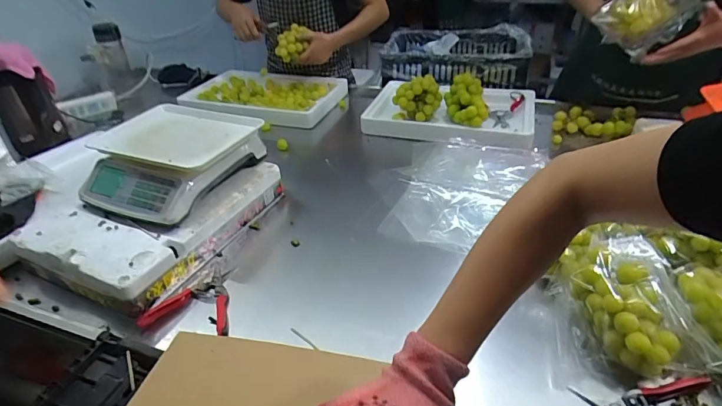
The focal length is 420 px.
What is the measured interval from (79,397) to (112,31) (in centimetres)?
136.6

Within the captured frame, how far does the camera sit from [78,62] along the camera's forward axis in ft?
5.097

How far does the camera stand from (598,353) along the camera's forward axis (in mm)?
547

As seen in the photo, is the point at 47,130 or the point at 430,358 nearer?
the point at 430,358

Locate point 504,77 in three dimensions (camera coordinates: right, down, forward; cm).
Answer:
(47.1, -41.1, 137.8)

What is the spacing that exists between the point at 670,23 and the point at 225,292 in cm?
110.0

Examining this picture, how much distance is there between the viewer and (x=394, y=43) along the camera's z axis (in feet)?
5.340

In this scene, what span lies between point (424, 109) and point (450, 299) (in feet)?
2.996

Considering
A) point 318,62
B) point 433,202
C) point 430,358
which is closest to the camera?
point 430,358

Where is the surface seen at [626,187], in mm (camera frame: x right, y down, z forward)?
(189, -11, 299)

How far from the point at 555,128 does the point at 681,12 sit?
1.159 ft

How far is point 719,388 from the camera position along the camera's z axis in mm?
517

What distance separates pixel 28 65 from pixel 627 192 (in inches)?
54.03

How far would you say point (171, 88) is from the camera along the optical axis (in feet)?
5.680

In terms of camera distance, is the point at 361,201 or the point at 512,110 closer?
the point at 361,201

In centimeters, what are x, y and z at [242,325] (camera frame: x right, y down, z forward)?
(-17.7, 18.3, 62.7)

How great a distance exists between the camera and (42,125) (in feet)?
3.922

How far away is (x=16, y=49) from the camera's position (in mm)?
1094

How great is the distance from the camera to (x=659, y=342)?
1.686ft

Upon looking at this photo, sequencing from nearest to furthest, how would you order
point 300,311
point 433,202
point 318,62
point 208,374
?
point 208,374
point 300,311
point 433,202
point 318,62

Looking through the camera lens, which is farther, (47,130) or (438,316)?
(47,130)

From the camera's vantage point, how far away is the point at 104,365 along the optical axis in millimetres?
518

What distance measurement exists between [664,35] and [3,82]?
163.9cm
